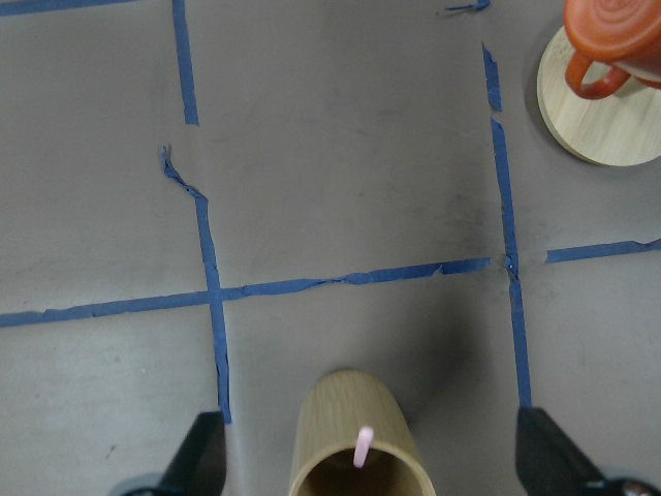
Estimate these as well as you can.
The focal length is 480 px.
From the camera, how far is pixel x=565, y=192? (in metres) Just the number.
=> 0.379
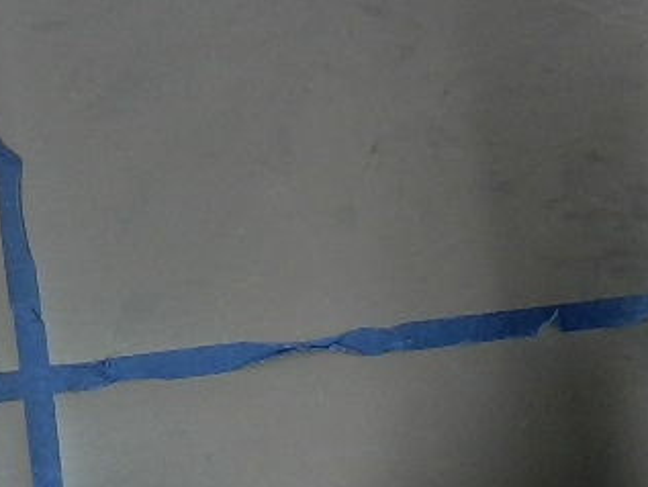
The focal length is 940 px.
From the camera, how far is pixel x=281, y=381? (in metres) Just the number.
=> 0.322
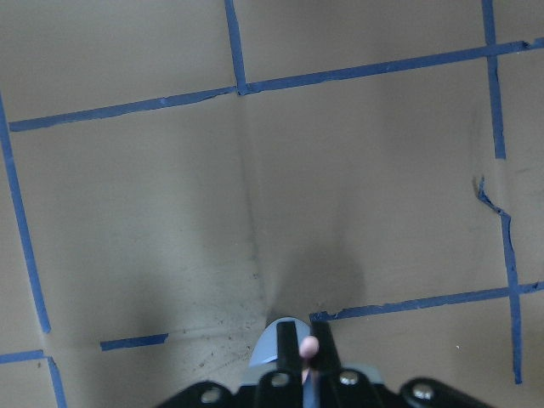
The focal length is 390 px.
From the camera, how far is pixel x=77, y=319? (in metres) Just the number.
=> 0.413
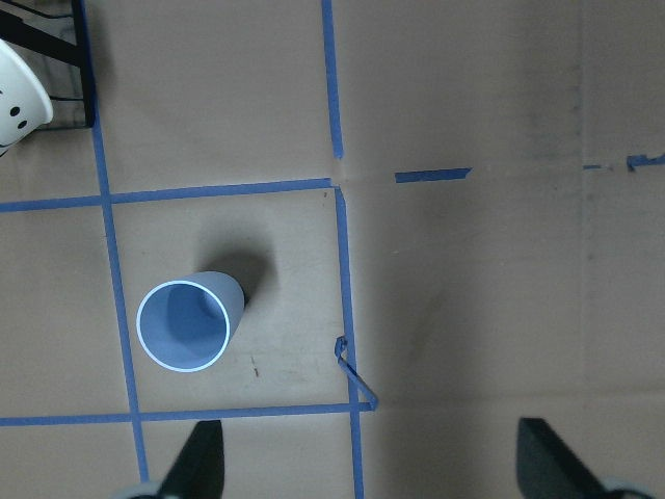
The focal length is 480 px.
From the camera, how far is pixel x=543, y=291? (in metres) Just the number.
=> 0.484
